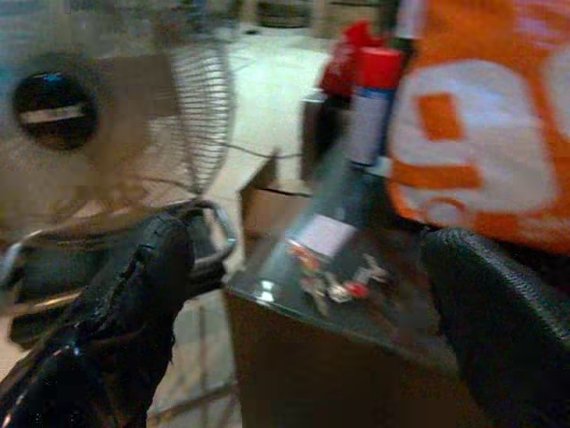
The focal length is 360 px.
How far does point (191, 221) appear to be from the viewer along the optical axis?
74.5 centimetres

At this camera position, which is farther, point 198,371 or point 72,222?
point 198,371

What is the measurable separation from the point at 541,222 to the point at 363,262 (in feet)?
0.76

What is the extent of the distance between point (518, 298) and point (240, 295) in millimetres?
378

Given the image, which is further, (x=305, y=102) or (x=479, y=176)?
(x=305, y=102)

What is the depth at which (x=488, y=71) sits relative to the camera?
388mm

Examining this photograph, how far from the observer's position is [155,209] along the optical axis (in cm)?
62.0

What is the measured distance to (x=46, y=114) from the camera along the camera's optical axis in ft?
1.52

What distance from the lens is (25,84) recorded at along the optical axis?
1.494ft

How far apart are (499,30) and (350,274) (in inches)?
11.90

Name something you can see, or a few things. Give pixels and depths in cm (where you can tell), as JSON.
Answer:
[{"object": "pale card", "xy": [321, 235], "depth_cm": 47.8}, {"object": "dark cabinet", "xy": [294, 358]}, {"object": "red-capped spray can", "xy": [370, 102], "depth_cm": 59.8}, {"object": "orange bag", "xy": [481, 134], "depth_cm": 41.6}]

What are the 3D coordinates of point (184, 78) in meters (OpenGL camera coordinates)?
(-0.150, 0.199, -0.543)

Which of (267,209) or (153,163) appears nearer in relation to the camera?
(153,163)

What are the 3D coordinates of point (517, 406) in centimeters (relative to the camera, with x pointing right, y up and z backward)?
(4.4, -3.7, -6.7)

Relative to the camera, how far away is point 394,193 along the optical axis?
52.4 centimetres

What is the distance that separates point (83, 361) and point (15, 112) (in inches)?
20.40

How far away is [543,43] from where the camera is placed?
0.35 m

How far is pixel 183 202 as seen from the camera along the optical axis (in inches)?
25.49
